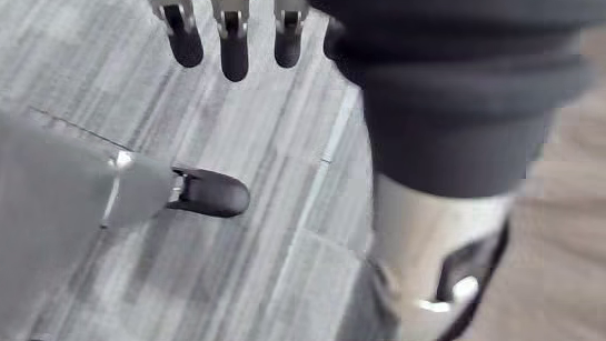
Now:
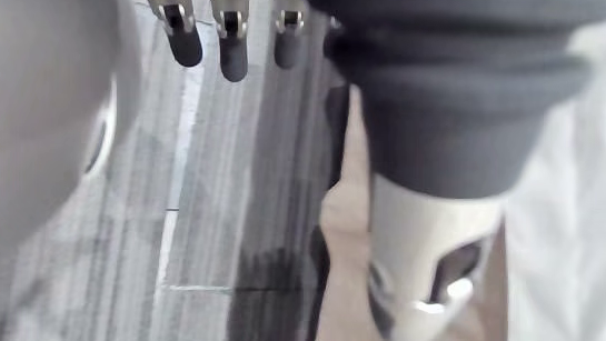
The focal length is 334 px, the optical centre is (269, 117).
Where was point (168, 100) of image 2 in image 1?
hidden
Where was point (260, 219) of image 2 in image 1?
hidden
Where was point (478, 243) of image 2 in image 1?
on the gripper
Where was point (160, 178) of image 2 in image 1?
[319, 130]
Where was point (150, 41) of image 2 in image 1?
hidden
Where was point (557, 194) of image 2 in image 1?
out of view
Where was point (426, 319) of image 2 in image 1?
on the gripper
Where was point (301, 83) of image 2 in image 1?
hidden
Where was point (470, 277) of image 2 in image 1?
on the gripper
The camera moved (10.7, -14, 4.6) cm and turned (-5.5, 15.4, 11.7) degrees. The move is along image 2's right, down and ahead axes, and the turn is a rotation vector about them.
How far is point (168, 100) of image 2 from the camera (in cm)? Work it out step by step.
In image 1: hidden, so can't triangulate
Depth ≈ 58.2 cm
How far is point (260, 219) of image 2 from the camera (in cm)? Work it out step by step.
In image 1: hidden, so can't triangulate
Depth ≈ 63.0 cm
